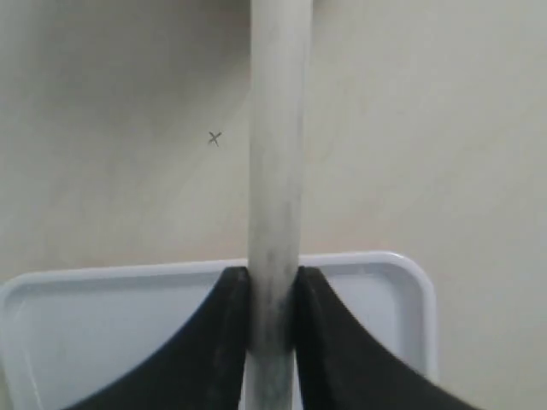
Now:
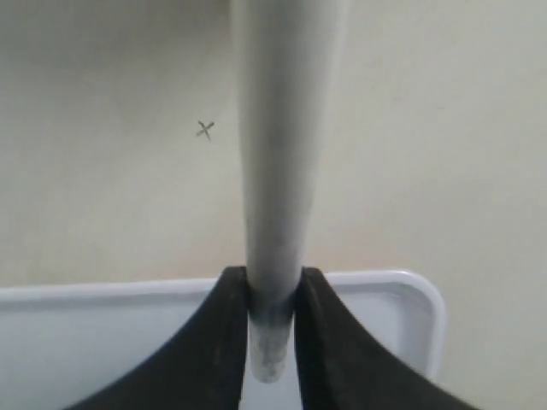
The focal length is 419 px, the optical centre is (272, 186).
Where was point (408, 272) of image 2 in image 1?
[393, 254]
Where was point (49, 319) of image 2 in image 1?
[100, 298]
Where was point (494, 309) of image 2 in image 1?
[484, 292]
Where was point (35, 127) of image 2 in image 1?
[89, 142]
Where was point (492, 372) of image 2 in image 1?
[492, 355]
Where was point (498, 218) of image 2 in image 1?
[475, 205]
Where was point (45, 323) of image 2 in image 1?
[97, 301]
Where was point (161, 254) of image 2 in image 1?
[185, 242]
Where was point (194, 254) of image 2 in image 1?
[211, 242]
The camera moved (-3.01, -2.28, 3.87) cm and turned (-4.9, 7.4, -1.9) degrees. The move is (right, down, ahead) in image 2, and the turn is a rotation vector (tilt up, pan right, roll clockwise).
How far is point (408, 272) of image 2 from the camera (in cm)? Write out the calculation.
Same point in image 1: (393, 254)
Lens distortion: small
With the camera's turn undone = (393, 254) rotated by (4.9, -7.4, 1.9) degrees = (334, 219)
Parallax in x = 334 - 408 = -74 px
Pixels from centre = 334 - 272 = 62 px
Depth = (focal length × move right - pixels from centre × move ahead) / parallax = (419 × (-3.01) - 62 × 3.87) / (-74) = (-1261.19 - 239.94) / (-74) = -1501.13 / (-74) = 20.3 cm
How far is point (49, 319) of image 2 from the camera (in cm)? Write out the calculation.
Same point in image 1: (100, 298)
Lens distortion: small
With the camera's turn undone = (100, 298) rotated by (4.9, -7.4, 1.9) degrees = (34, 259)
Parallax in y = 259 - 319 = -60 px
Pixels from centre = 259 - 186 = 73 px
Depth = (focal length × move down - pixels from centre × move ahead) / parallax = (419 × (-2.28) - 73 × 3.87) / (-60) = (-955.32 - 282.51) / (-60) = -1237.83 / (-60) = 20.6 cm
